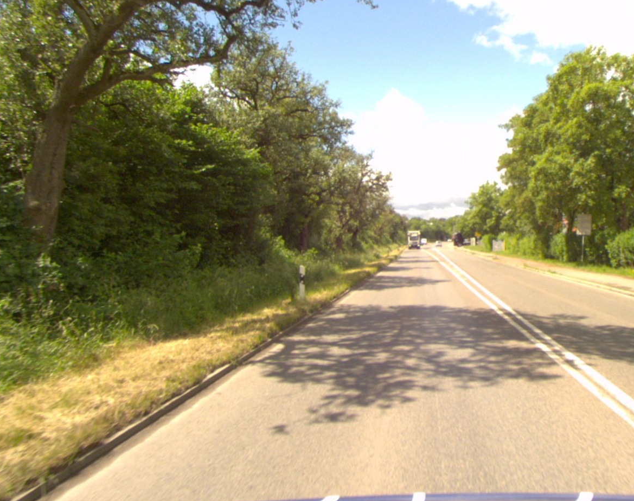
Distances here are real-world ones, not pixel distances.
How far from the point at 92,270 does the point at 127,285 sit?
4.22 feet

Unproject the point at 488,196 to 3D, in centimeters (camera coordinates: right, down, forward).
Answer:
(2373, -747, 6425)

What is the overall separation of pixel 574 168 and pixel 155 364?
75.5 ft

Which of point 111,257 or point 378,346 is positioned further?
point 111,257

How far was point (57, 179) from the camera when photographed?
9850mm

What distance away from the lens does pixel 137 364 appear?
25.6ft

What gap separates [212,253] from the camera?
18.3 metres

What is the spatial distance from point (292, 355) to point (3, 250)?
5061 mm

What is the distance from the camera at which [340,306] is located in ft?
44.8

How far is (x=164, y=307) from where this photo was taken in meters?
11.0

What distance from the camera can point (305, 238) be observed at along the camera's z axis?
102ft

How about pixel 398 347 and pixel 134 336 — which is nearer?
pixel 398 347

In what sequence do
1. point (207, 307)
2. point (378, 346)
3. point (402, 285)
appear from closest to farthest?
point (378, 346) < point (207, 307) < point (402, 285)

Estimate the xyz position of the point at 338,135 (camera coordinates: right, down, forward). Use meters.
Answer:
(1.10, -4.87, 21.12)

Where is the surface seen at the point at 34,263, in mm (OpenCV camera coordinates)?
(-4559, 211, 9543)

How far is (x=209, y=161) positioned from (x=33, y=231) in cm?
703

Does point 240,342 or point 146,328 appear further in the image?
point 146,328

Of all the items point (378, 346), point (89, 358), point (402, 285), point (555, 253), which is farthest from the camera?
point (555, 253)

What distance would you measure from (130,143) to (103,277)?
5183 mm

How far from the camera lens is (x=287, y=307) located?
517 inches

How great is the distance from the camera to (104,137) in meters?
13.1

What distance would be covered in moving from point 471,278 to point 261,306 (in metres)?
9.79

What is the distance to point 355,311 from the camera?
12.5 m
